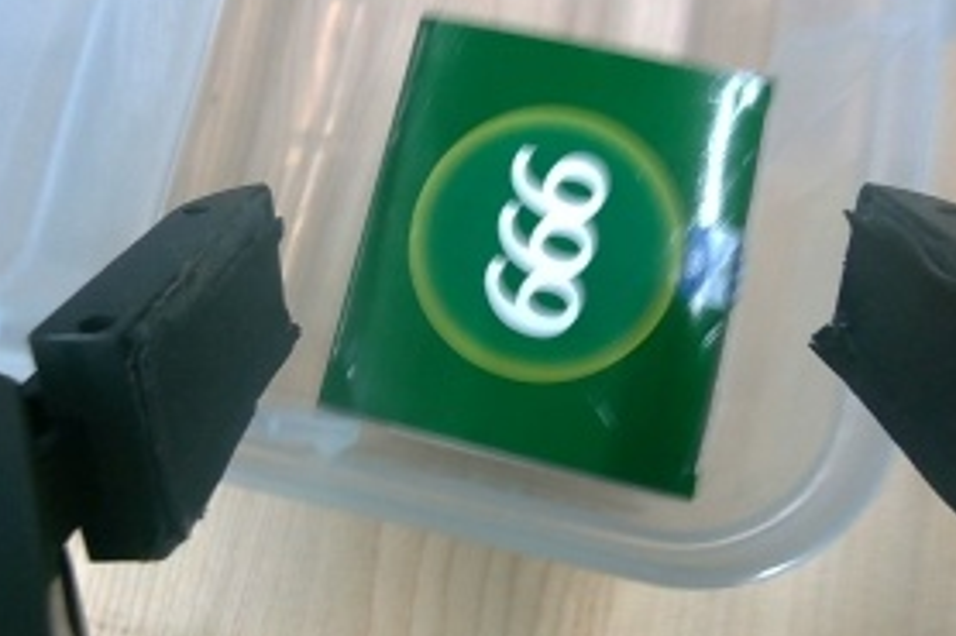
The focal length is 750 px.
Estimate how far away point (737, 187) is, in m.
0.151
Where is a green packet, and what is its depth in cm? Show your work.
Pixel: (531, 328)
Endpoints: (505, 451), (587, 50)
Size in the image = √((587 - 505)² + (451 - 50)²) = 409 px
Real size ≈ 8.3 cm
Distance = focal length × real size / size in the image = 750 × 8.3 / 409 = 15.2 cm
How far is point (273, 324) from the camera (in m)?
0.101
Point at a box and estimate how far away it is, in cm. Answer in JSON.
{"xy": [80, 49], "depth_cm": 25.1}
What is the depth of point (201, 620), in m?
0.217
